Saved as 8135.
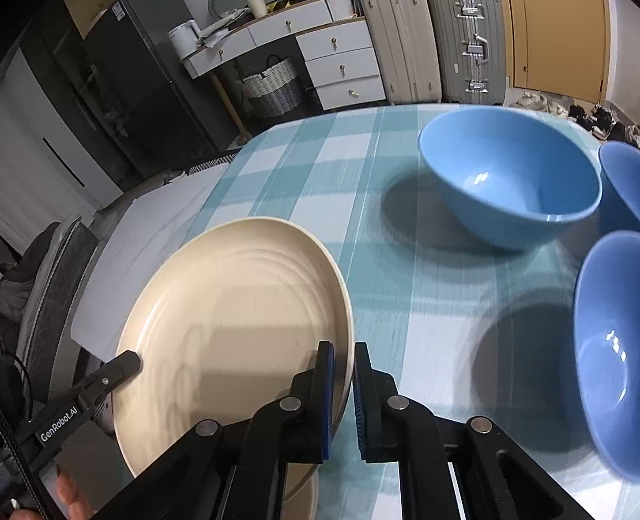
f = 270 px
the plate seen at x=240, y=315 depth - 17 cm
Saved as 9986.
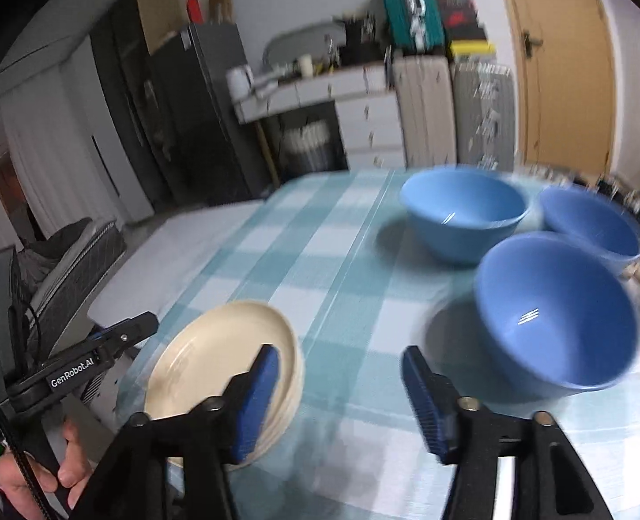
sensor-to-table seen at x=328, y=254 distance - 41 cm
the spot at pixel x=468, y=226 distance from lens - 24 cm
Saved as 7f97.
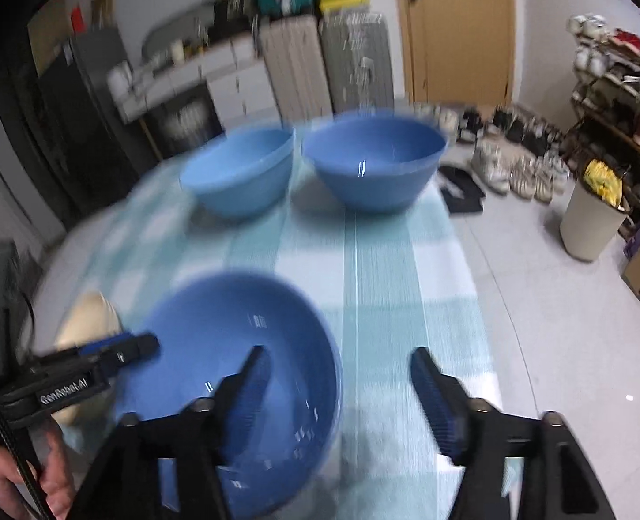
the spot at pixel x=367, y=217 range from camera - 32 cm
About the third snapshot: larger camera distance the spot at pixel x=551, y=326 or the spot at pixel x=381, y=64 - the spot at pixel x=381, y=64
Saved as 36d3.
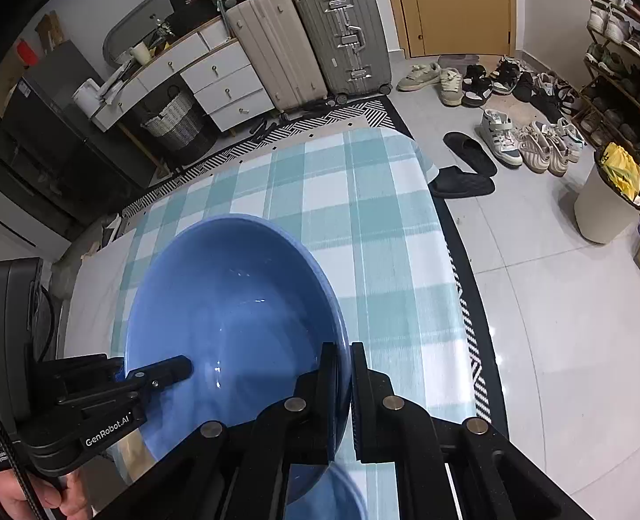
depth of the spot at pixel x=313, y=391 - 9 cm
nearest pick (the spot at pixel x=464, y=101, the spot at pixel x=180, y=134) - the spot at pixel x=464, y=101
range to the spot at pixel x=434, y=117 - 108 cm
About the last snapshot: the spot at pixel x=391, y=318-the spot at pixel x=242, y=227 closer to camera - the spot at pixel x=242, y=227
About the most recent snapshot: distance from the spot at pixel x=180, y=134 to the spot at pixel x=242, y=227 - 161 cm
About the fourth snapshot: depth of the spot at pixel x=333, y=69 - 113 cm
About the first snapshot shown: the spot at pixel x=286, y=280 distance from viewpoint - 17 cm
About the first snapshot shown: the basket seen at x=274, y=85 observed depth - 125 cm
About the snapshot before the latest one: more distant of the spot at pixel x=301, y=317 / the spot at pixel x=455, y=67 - the spot at pixel x=455, y=67
